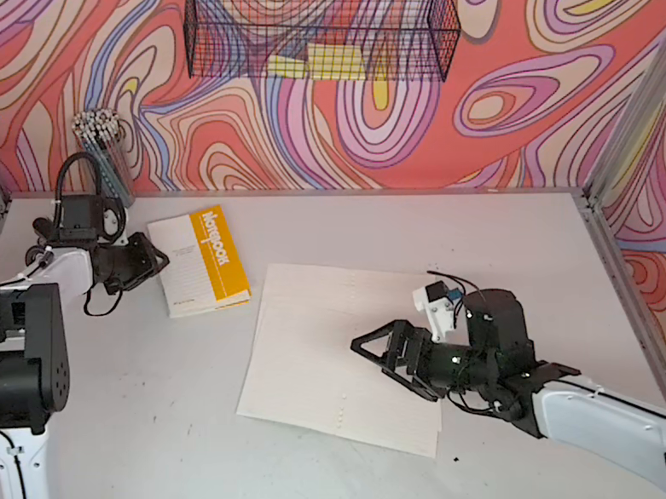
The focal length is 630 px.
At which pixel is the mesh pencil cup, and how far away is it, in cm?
(101, 129), 106.7 cm
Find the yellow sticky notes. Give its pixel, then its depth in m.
(318, 62), 0.837 m
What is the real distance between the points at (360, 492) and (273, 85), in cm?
67.5
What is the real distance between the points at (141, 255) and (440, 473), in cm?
54.3
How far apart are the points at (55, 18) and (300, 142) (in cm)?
47.2
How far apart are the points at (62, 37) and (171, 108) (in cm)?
21.1
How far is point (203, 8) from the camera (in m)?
0.986
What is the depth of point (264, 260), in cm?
111.2
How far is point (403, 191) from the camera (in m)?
1.251
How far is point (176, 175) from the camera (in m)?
1.235
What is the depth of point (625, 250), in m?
1.187
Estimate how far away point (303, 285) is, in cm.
107.4
